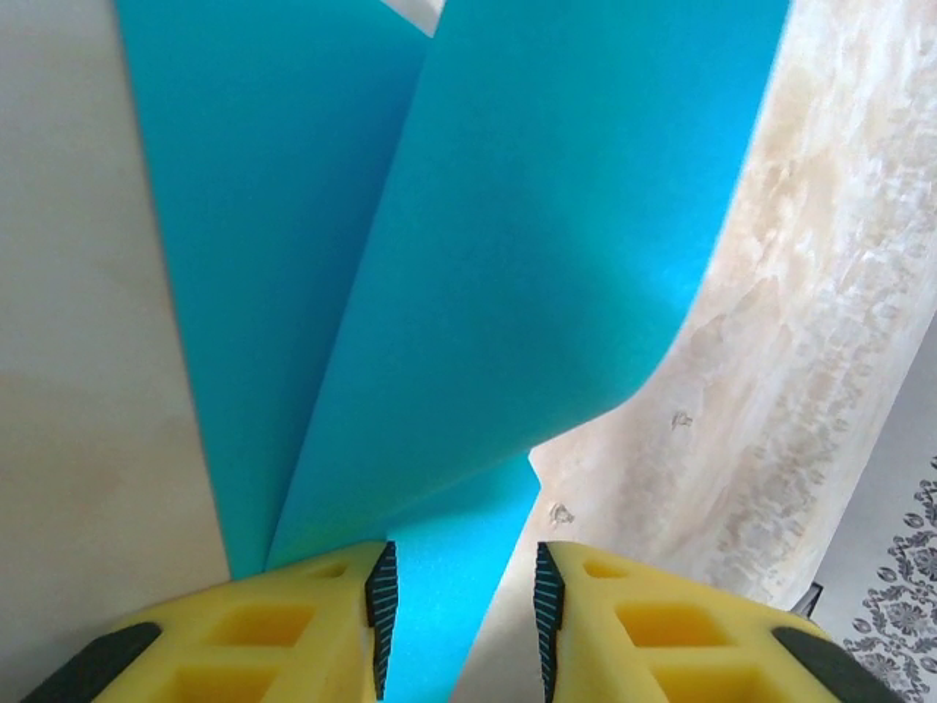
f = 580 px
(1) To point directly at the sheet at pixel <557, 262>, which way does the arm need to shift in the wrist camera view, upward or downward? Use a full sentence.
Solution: Seen from the hand camera, aiming at the sheet at pixel <557, 262> calls for a shift up.
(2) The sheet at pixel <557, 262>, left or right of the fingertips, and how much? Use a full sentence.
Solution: The lateral move that lines the hand up with the sheet at pixel <557, 262> is 0.4 inches to the right.
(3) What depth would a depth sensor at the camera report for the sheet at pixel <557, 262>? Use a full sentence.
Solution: In this image, the depth of the sheet at pixel <557, 262> is roughly 2.7 inches.
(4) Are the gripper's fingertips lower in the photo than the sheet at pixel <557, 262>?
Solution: Yes.
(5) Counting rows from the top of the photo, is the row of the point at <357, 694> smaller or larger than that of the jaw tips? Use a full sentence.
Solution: The row number is larger for the point at <357, 694>.
